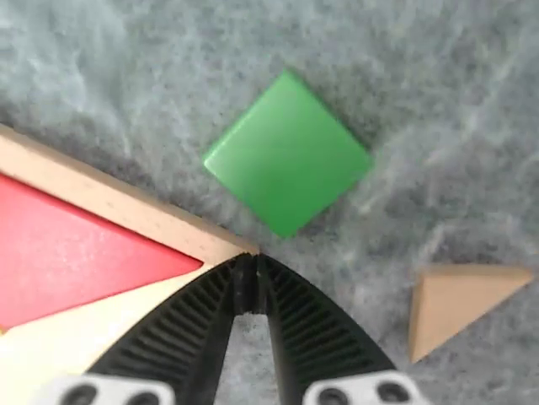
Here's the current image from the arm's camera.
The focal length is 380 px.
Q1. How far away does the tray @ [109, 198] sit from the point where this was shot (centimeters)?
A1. 11.3 centimeters

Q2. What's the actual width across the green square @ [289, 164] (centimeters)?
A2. 3.5 centimeters

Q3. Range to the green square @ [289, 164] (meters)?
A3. 0.106 meters

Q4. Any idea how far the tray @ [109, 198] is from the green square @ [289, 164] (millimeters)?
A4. 54 millimeters

